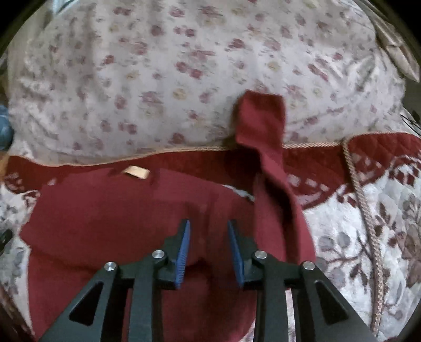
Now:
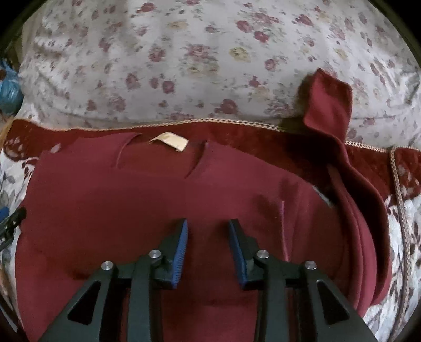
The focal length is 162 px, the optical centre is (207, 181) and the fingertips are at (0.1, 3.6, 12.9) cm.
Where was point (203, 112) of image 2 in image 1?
[160, 145]
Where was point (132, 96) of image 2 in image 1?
[107, 138]
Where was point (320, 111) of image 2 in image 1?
[250, 127]
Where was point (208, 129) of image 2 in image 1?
[162, 159]
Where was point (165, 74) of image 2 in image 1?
[128, 119]
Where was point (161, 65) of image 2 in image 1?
[124, 112]
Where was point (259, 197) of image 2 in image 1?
[198, 208]
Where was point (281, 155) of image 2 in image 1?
[219, 171]
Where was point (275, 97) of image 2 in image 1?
[212, 124]
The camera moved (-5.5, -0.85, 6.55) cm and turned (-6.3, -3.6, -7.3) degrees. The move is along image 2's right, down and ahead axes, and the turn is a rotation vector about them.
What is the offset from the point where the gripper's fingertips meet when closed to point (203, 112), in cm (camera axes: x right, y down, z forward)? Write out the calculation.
Match in image 1: (160, 145)
Lens distortion: too large to triangulate
Depth by eye ≈ 22.4 cm
Right of the camera ≈ -0.6 cm
Down from the camera ≈ -10.2 cm
From the fingertips = (right, down, depth) − fingertips = (-0.6, -10.2, 22.4) − (0.1, 3.6, 12.9) = (-0.7, -13.8, 9.5) cm
Would closing now pinch that exact spot? no
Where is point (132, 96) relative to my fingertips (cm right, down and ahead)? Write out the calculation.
Match in image 1: (107, 138)
Lens distortion: too large to triangulate
Depth by eye ≈ 21.8 cm
Right of the camera ≈ -12.4 cm
Down from the camera ≈ -13.8 cm
From the fingertips = (right, down, depth) − fingertips = (-12.4, -13.8, 21.8) − (0.1, 3.6, 12.9) = (-12.5, -17.4, 8.9) cm
Would closing now pinch that exact spot? no
